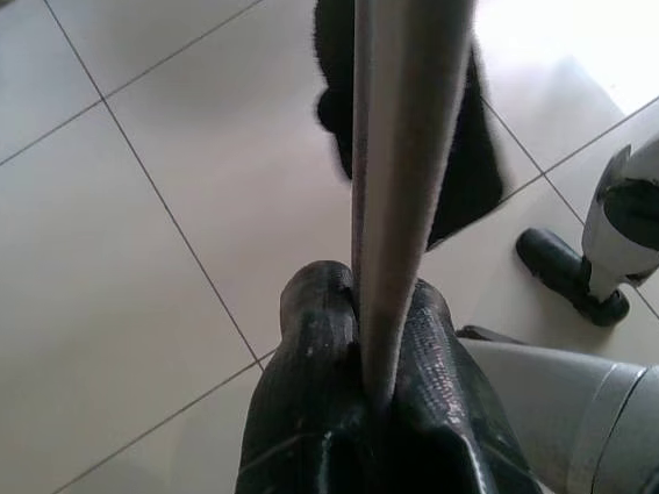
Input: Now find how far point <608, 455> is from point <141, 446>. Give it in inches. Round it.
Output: 28
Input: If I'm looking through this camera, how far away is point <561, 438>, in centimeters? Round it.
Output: 27
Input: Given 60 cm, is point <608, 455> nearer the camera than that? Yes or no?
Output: yes
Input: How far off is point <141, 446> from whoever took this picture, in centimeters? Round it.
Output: 75
